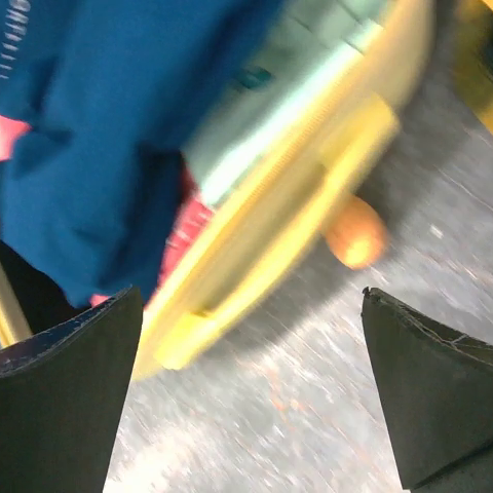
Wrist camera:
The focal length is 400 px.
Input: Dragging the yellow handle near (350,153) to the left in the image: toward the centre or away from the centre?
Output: Toward the centre.
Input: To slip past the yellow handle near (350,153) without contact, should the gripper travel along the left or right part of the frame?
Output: Left.
